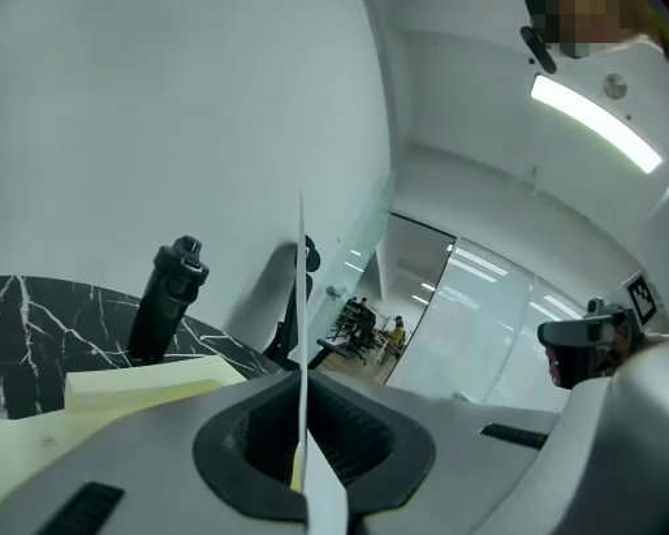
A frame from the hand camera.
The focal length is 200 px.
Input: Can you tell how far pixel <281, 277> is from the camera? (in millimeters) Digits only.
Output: 1205
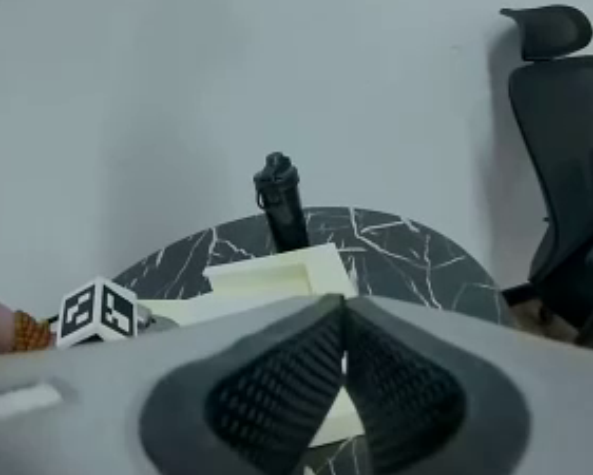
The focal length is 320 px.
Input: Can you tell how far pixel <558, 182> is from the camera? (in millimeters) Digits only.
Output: 661
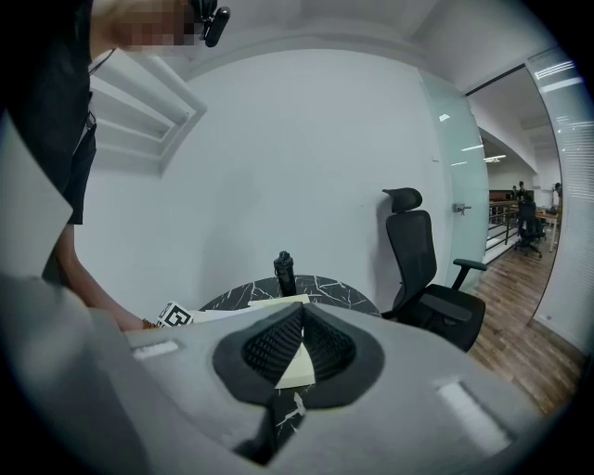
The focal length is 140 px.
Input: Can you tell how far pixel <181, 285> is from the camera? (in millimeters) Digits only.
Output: 1049
